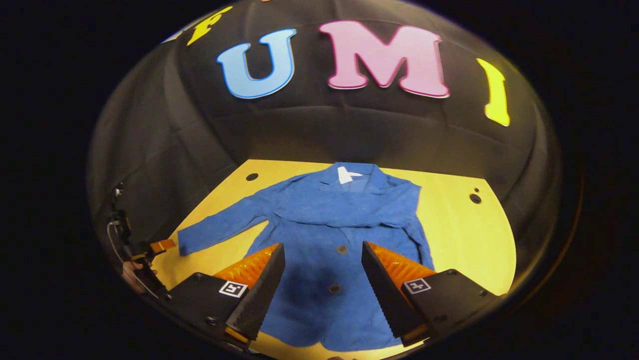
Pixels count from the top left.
Of the two, point [413, 241] and point [279, 247], which one is farther back?
=> point [413, 241]
Okay, how far behind point [218, 211] does point [329, 165] sit in cm?
=> 17.4
Give the depth of point [329, 302] relative to the camera. Give it in cm.
=> 19.7
Find the distance between point [412, 79] and the camera. Give it in cm.
=> 28.8
Find the depth of point [294, 254]. Give it in cm.
=> 29.3
Estimate the distance that separates point [218, 211] and point [294, 254]. Give it in cm.
=> 30.9
How far do you reckon point [329, 302] is from point [413, 241] in cm?
=> 22.1
